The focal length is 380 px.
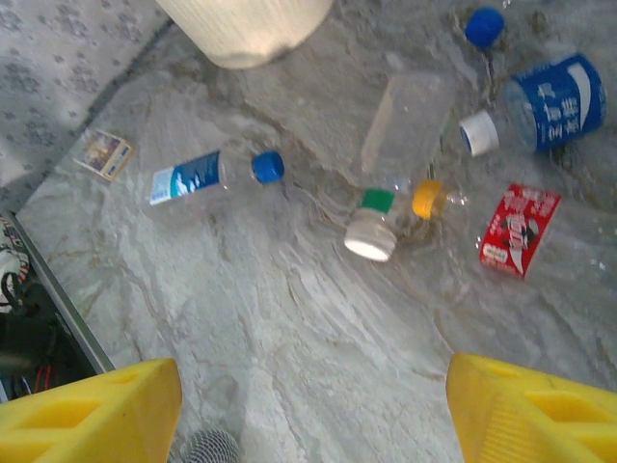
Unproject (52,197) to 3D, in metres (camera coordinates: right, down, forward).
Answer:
(-0.402, -0.054, 0.583)

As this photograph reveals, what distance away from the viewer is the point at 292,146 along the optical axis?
42.3 cm

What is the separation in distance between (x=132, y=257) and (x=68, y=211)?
0.580ft

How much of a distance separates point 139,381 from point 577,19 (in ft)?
1.472

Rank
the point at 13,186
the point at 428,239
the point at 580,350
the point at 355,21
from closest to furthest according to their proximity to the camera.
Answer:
the point at 580,350, the point at 428,239, the point at 355,21, the point at 13,186

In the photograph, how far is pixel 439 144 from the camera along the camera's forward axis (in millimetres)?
306

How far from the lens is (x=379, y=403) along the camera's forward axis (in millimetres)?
286

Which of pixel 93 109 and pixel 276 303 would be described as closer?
pixel 276 303

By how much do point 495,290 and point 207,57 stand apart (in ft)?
1.562

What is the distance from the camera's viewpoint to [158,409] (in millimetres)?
83

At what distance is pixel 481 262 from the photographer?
29.6 centimetres

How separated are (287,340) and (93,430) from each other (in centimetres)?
28.4

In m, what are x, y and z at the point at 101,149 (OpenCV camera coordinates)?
(-0.303, -0.121, 0.544)

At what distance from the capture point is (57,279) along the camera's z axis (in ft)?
1.642

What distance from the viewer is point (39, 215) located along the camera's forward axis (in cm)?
57.8

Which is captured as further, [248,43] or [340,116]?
[248,43]

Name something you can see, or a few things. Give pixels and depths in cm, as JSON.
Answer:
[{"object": "white cap", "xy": [370, 239], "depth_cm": 29.3}]

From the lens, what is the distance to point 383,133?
31.8 centimetres
